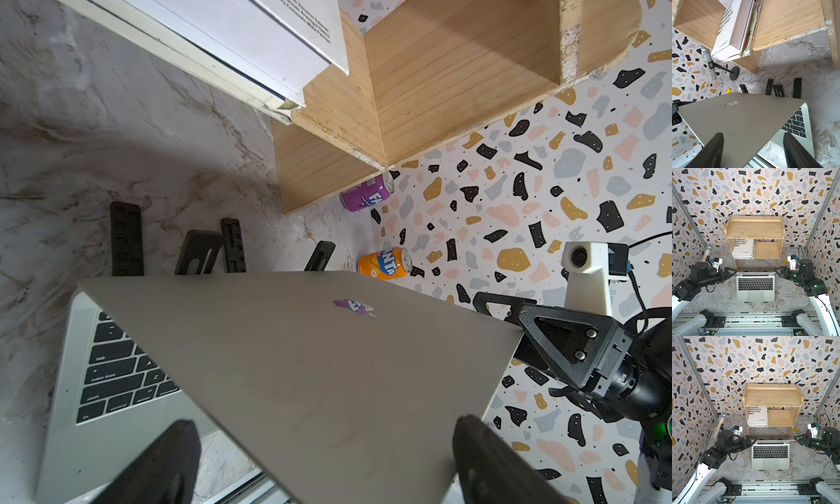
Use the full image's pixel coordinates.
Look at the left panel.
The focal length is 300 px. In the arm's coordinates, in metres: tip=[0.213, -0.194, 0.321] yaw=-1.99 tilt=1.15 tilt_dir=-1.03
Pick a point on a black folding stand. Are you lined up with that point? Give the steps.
Black folding stand: at (124, 237)
Going straight down, the gripper lands at: (278, 427)
Offset right in the image ≈ 0.013 m, after correcting for the viewing angle (in raw pixels, the point is left of the landing spot)
Offset up in the image ≈ 0.160 m
Image right, in the arm's axes = (cos(yaw), sin(yaw)) = (cos(-1.99), sin(-1.99)) = (-0.407, -0.913)
Image up, in the arm's axes = (-sin(yaw), cos(yaw)) = (0.913, -0.407)
Move = offset right · image right + offset up · image up = 0.013 · (-0.407, -0.913) + 0.160 · (0.913, -0.407) = (0.141, -0.077) m
Goal = tip + move = (0.213, -0.194) + (0.141, -0.077) = (0.354, -0.271) m
Length of the move = √(0.141² + (-0.077)²) = 0.161 m
Lined up (within 0.02 m)? 0.161 ≥ 0.02, so no
